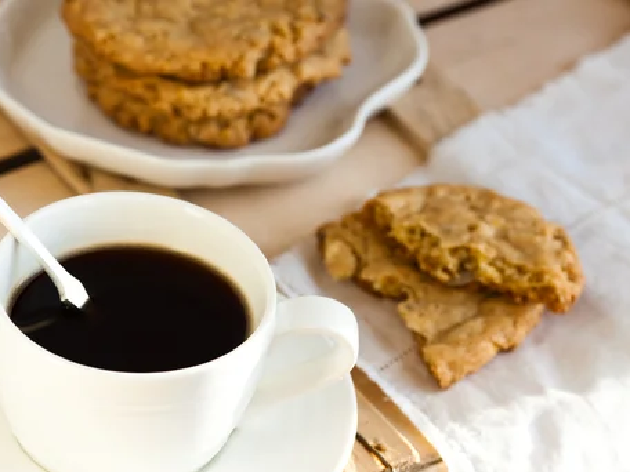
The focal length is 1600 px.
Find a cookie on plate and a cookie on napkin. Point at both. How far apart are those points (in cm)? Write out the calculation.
Cookie on plate: pixel (213, 93), depth ≈ 60.0 cm
Cookie on napkin: pixel (426, 301), depth ≈ 56.4 cm
Offset in the image plane ≈ 10.8 cm
Depth offset = 60.0 - 56.4 = 3.6 cm
Total distance = √(offset in the image plane² + depth offset²) = √(10.8² + 3.6²) = 11.4 cm
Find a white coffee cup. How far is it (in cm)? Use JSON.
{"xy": [160, 402], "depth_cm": 44.9}
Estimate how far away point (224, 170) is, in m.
0.595
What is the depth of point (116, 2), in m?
0.625
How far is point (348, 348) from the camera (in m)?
0.470
